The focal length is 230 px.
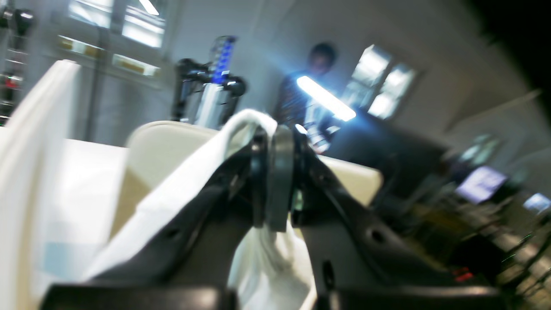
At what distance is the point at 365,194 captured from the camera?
28.03 inches

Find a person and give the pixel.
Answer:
[288, 102]

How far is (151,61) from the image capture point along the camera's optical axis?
2.12 meters

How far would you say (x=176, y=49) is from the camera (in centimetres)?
213.0

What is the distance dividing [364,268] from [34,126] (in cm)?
41.5

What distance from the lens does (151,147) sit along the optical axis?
18.35 inches

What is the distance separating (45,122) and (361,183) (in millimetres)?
696

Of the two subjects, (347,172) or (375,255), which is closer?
(375,255)

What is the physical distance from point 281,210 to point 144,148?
0.46 m

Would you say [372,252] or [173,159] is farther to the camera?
[173,159]

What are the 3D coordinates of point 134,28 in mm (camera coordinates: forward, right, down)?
(1999, -1257, -1116)

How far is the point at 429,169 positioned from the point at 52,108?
1174 millimetres

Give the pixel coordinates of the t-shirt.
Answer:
[171, 202]

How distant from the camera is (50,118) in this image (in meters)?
0.36

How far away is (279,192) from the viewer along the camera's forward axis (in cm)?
9.4

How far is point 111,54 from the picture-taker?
202.8 centimetres

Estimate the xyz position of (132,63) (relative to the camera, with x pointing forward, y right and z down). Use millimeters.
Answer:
(2090, -1323, -846)

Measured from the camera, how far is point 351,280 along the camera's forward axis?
6.1 centimetres

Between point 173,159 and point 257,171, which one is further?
point 173,159
